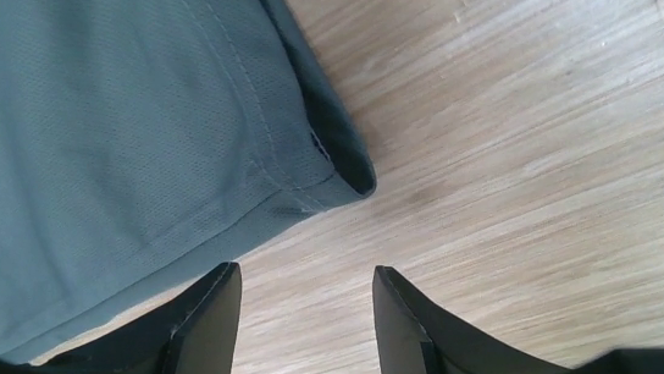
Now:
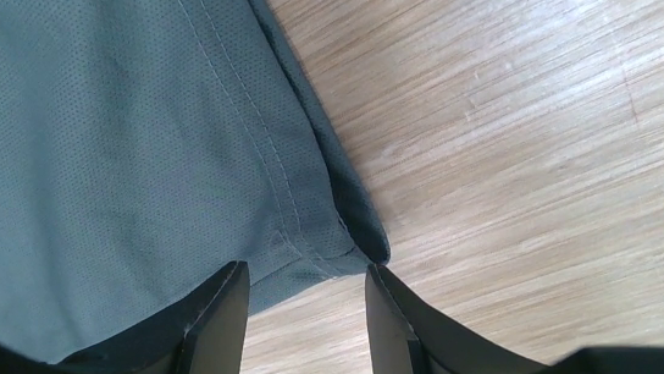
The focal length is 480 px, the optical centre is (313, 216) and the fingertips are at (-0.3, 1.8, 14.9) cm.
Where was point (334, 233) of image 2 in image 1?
[309, 156]
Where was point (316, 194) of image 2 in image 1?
[289, 115]
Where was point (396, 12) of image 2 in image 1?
out of view
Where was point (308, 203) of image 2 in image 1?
[281, 126]
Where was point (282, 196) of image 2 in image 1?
[255, 121]
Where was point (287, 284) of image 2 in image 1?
[269, 221]
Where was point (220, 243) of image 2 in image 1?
[198, 181]
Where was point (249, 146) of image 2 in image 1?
[217, 66]
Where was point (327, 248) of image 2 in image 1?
[304, 175]
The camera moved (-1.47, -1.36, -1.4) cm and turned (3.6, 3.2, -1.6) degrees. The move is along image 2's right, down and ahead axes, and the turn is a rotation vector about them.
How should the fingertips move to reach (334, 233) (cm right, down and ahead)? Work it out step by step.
Same point in image 1: (309, 156)
Lens distortion: small
Without the rotation = (309, 156) rotated by (-3.6, -3.2, 1.6) degrees = (283, 186)
Parallax in x = 283 − 334 = -51 px
Pixels from centre = 283 − 313 = -30 px
Depth = (focal length × move right − pixels from centre × move ahead) ÷ parallax = (480 × (-1.47) − (-30) × (-1.4)) ÷ (-51) = (-705.6 − 42) ÷ (-51) = -747.6 ÷ (-51) = 14.7 cm
Right of the camera = (x − centre x) × depth ÷ focal length = (334 − 313) × 14.7 ÷ 480 = 0.6 cm
Down from the camera = (y − centre y) × depth ÷ focal length = (233 − 216) × 14.7 ÷ 480 = 0.5 cm
From the fingertips = (right, down, depth) − fingertips = (0.6, 0.5, 14.7) − (-0.3, 1.8, 14.9) = (0.9, -1.3, -0.2) cm
Is that point where the fingertips would close? maybe
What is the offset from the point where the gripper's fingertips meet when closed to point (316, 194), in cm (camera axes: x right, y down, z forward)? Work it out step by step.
Same point in image 1: (289, 115)
Lens distortion: small
Without the rotation = (289, 115) rotated by (-3.6, -3.2, 1.6) degrees = (265, 145)
Parallax in x = 265 − 316 = -51 px
Pixels from centre = 265 − 313 = -48 px
Depth = (focal length × move right − pixels from centre × move ahead) ÷ parallax = (480 × (-1.47) − (-48) × (-1.4)) ÷ (-51) = (-705.6 − 67.2) ÷ (-51) = -772.8 ÷ (-51) = 15.2 cm
Right of the camera = (x − centre x) × depth ÷ focal length = (316 − 313) × 15.2 ÷ 480 = 0.1 cm
Down from the camera = (y − centre y) × depth ÷ focal length = (194 − 216) × 15.2 ÷ 480 = -0.7 cm
From the fingertips = (right, down, depth) − fingertips = (0.1, -0.7, 15.2) − (-0.3, 1.8, 14.9) = (0.4, -2.5, 0.3) cm
Is that point where the fingertips would close? no
